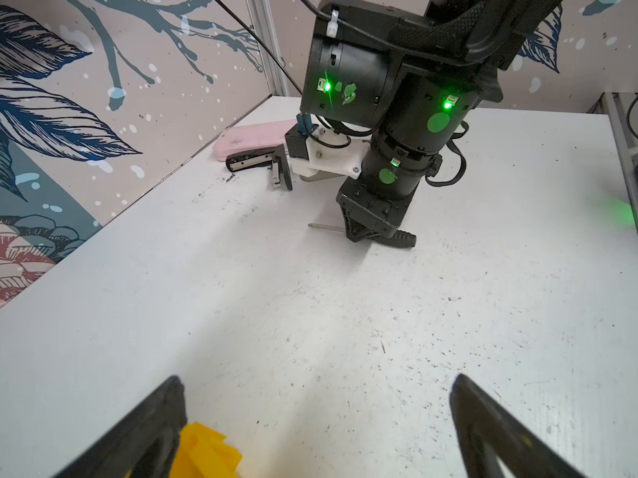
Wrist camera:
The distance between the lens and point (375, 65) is 17.6 cm.
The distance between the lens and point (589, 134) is 42.2 cm.
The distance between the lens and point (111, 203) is 50.4 cm.
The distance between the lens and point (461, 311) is 27.5 cm.
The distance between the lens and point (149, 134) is 53.8 cm.
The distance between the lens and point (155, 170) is 56.0 cm.
